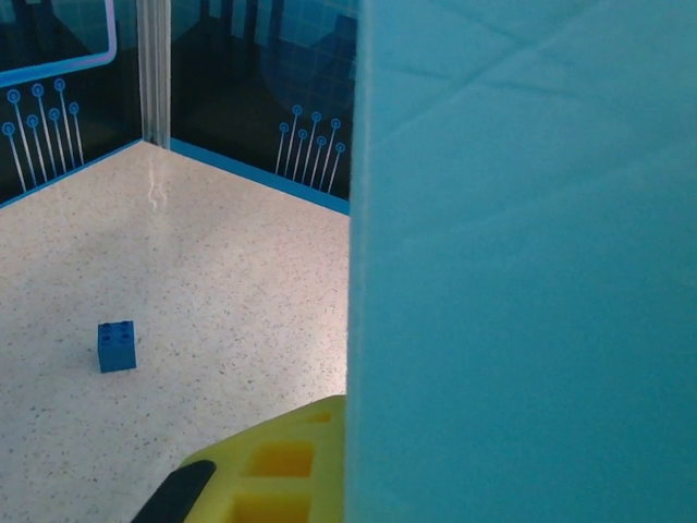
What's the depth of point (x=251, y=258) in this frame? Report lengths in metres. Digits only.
0.607

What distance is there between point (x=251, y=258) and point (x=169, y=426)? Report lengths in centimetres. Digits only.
26.7

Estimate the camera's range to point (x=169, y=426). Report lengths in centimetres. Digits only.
39.3

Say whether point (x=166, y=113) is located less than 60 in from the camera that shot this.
yes

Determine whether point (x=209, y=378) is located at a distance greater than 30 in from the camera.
no

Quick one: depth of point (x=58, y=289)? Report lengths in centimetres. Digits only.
48.2

